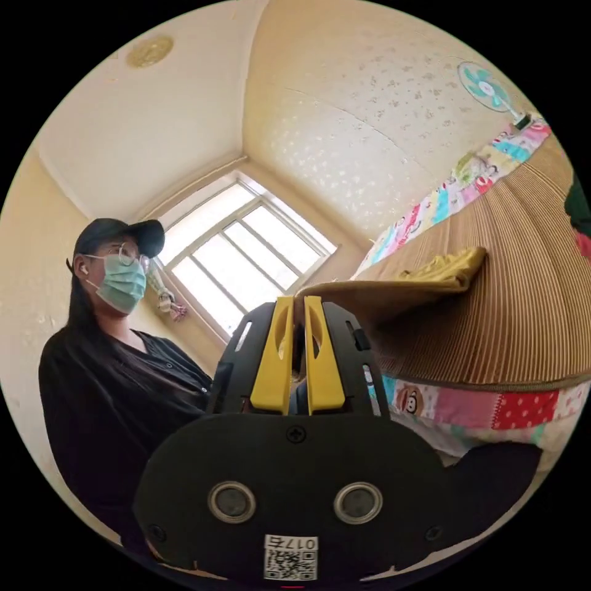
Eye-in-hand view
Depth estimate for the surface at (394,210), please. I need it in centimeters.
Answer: About 161.5cm from the camera.
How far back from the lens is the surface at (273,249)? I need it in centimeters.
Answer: 241.1cm or so.
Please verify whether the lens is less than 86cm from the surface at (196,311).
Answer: No
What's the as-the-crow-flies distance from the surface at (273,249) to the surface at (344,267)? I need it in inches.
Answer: Roughly 40.9in in a straight line.
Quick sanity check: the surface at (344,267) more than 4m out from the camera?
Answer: No
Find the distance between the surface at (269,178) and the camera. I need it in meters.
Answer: Somewhere near 2.450m.
